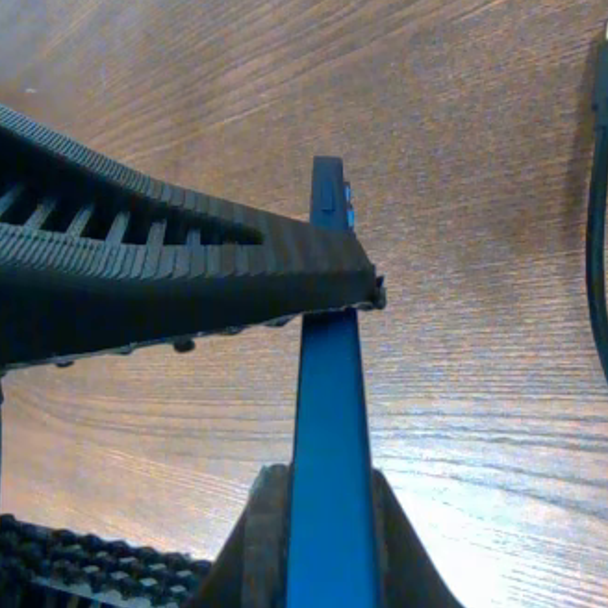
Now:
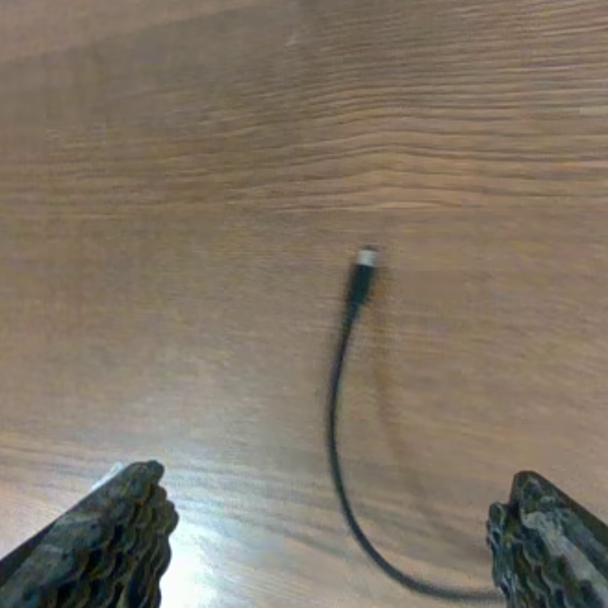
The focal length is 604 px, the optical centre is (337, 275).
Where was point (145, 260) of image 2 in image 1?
[294, 153]
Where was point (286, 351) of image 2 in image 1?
[499, 219]
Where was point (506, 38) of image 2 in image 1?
out of view
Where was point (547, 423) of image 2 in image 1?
out of view
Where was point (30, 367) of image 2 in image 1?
hidden
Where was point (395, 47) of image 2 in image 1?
out of view
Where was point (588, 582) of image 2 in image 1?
on the gripper
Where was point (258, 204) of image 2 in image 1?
[429, 23]
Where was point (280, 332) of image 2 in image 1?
[487, 194]
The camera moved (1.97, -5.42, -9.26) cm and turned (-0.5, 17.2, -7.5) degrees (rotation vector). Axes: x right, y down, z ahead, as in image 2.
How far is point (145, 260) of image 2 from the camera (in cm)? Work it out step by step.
Same point in image 1: (294, 153)
Lens distortion: small
Corrected for the turn = (294, 153) rotated by (0.5, -17.2, 7.5) degrees = (121, 122)
Shift in y = 122 - 260 = -138 px
Pixels from centre = 122 - 275 = -153 px
Depth = (focal length * move down - pixels from centre * move ahead) / shift = (604 * (-5.42) - (-153) * (-9.26)) / (-138) = (-3273.68 - 1416.78) / (-138) = -4690.46 / (-138) = 34.0 cm
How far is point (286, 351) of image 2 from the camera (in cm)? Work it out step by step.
Same point in image 1: (499, 219)
Lens distortion: small
Corrected for the turn = (499, 219) rotated by (0.5, -17.2, 7.5) degrees = (320, 225)
Shift in y = 225 - 351 = -126 px
Pixels from centre = 225 - 275 = -50 px
Depth = (focal length * move down - pixels from centre * move ahead) / shift = (604 * (-5.42) - (-50) * (-9.26)) / (-126) = (-3273.68 - 463) / (-126) = -3736.68 / (-126) = 29.7 cm
